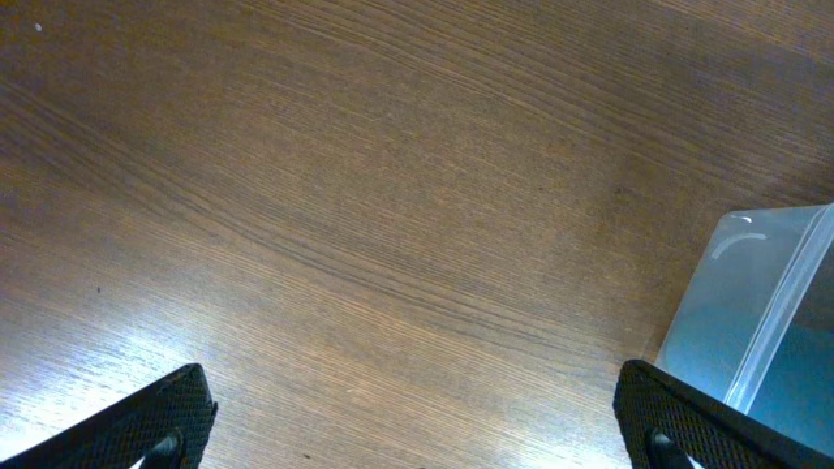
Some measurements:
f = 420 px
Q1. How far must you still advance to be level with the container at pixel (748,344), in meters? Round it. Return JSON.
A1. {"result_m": 0.09}

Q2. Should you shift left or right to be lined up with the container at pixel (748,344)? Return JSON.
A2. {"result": "right"}

